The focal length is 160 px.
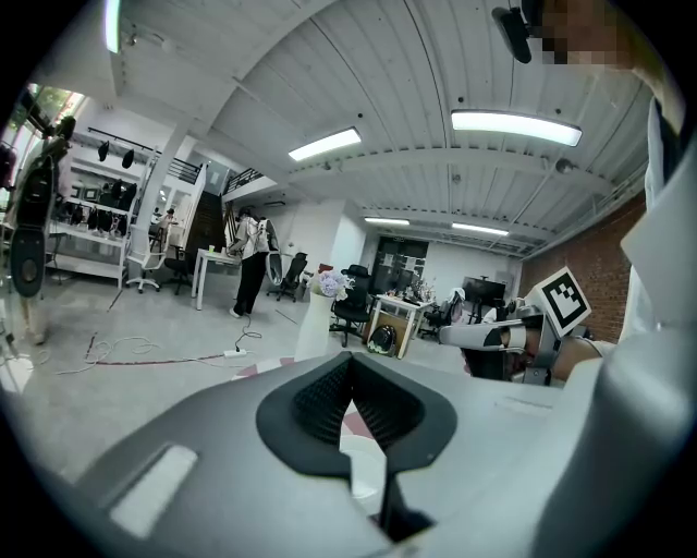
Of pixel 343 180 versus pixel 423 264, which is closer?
pixel 343 180

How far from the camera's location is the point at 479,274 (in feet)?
13.55

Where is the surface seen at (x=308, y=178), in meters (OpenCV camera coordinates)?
(-0.919, -2.140, 3.250)

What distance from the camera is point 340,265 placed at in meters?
4.35

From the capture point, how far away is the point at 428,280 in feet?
15.26

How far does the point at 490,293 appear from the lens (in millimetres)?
3941

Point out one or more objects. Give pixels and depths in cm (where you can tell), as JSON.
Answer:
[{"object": "plate", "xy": [365, 452]}, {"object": "person", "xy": [253, 263], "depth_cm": 195.2}]

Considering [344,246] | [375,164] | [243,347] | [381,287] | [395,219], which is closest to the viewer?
[243,347]

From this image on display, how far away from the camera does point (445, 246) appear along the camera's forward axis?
15.014ft

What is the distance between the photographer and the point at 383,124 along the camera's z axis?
162.6 cm

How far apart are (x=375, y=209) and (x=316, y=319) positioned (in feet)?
14.84

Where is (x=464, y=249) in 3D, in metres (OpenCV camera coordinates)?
(3.431, -0.803, 4.365)

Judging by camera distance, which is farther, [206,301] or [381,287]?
[381,287]

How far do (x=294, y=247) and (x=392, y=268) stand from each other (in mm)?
2993

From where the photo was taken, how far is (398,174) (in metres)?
2.66

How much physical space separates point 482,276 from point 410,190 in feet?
11.04

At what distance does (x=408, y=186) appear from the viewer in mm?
2948

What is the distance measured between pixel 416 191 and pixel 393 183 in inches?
19.55
